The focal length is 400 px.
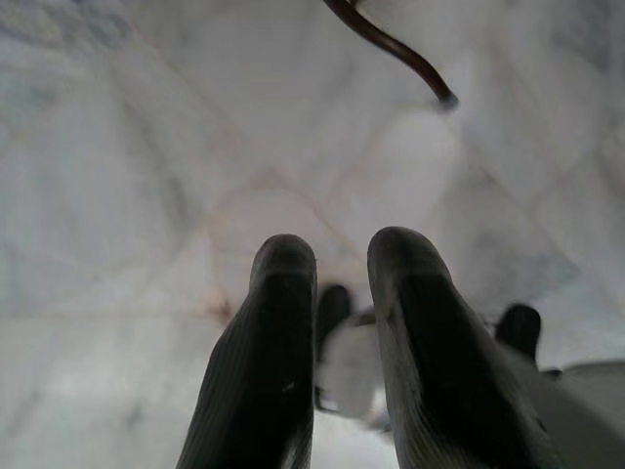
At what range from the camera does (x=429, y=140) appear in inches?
25.49

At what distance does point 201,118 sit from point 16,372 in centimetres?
49.1

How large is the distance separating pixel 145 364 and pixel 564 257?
70.4cm

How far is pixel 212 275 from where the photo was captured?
0.626m

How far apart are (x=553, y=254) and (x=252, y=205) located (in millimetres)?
503

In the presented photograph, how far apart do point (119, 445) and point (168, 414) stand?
0.090 metres

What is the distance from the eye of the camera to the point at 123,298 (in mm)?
620

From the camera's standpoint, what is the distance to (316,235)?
636 mm

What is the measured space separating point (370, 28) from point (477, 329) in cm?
53.0

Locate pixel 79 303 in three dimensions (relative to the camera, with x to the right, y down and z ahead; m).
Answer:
(-0.370, 0.112, 0.617)

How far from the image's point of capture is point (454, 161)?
25.62 inches

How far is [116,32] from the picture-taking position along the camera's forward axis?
62.2cm

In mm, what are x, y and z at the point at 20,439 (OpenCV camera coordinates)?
(-459, 324, 616)

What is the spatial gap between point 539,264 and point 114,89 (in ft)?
2.437

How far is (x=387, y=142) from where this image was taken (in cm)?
64.2

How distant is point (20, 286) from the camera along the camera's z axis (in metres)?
0.613

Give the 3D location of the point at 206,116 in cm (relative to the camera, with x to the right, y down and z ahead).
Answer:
(-17.3, -18.2, 62.8)

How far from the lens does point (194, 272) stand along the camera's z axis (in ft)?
2.051
